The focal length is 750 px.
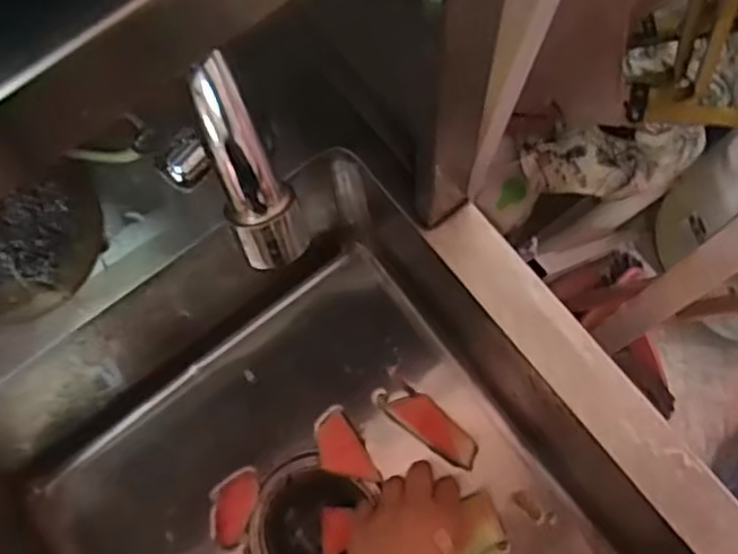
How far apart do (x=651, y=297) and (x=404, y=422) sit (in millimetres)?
222

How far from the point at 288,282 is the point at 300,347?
0.058 m

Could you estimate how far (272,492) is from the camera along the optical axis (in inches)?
23.48

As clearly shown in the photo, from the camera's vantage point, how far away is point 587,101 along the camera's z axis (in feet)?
2.768

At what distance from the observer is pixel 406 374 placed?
623mm

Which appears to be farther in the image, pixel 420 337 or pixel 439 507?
pixel 420 337

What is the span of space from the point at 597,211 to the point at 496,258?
0.851m

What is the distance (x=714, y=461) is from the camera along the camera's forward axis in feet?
3.824

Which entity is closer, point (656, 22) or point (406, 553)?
point (406, 553)

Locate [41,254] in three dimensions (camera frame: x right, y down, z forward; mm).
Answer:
(-191, -13, 445)

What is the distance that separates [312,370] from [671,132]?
0.558 m

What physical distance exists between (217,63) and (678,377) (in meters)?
1.151

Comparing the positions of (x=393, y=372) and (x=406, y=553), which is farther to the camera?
(x=393, y=372)

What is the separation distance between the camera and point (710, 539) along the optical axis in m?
0.402

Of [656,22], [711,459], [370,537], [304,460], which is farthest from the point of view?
[711,459]

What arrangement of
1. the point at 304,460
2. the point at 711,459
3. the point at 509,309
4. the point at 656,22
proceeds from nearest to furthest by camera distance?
the point at 509,309 < the point at 304,460 < the point at 656,22 < the point at 711,459

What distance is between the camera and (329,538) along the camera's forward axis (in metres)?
0.596

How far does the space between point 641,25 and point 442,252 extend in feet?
2.287

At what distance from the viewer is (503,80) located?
0.472 metres

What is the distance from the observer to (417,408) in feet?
1.930

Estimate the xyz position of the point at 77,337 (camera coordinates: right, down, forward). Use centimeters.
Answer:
(-18.5, 3.8, 48.3)

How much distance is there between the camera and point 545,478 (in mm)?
582

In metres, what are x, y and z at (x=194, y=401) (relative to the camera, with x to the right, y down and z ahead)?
(-0.141, 0.101, 0.612)
